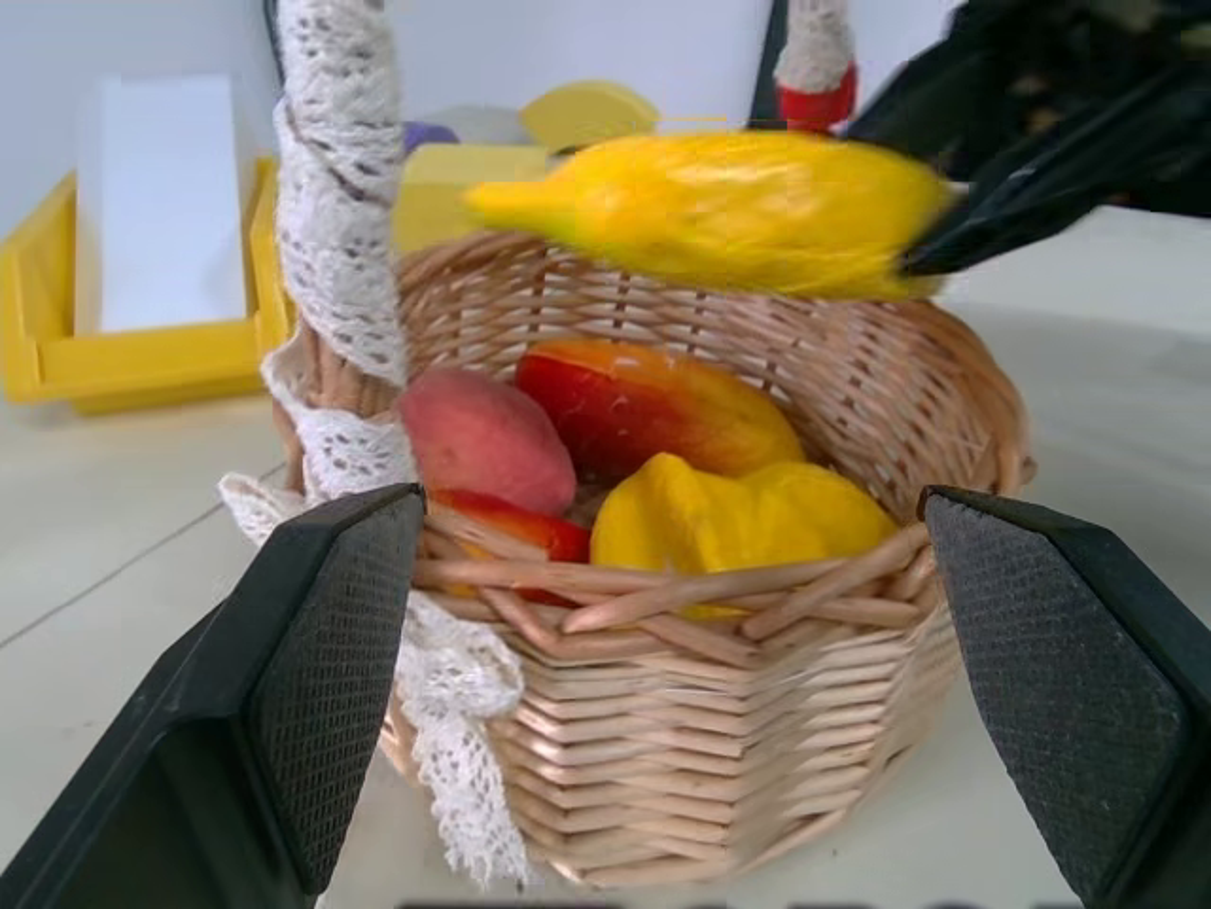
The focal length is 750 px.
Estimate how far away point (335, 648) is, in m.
0.07
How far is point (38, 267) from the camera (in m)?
0.37
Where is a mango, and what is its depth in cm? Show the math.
Location: (619, 402)
Edges: (544, 409), (778, 409)
Size in the image = 778 - 544 = 234 px
Actual size ~ 8.8 cm
Depth = focal length * actual size / size in the image = 750 * 8.8 / 234 = 28.2 cm
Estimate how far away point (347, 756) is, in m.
0.07
